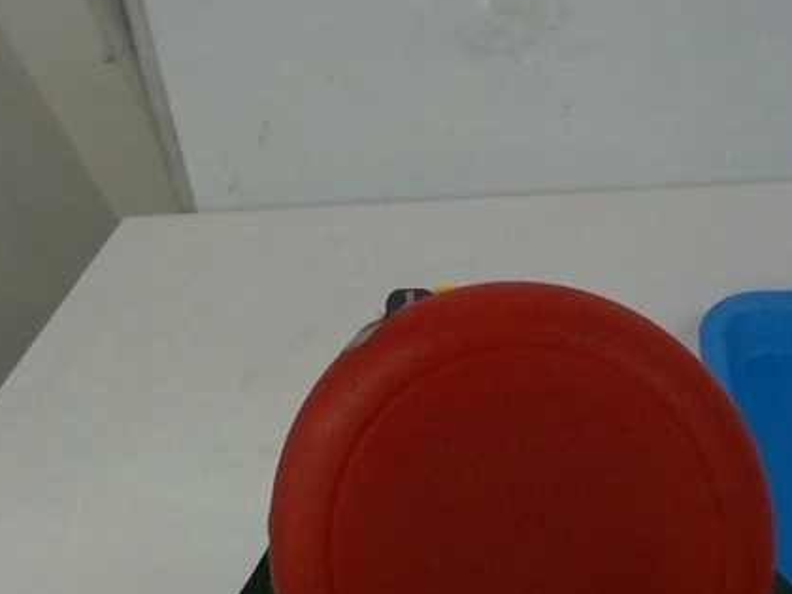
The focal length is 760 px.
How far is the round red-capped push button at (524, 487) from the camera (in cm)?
5.9
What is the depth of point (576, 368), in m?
0.061
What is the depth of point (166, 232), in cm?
69.4
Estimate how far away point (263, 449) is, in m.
0.485
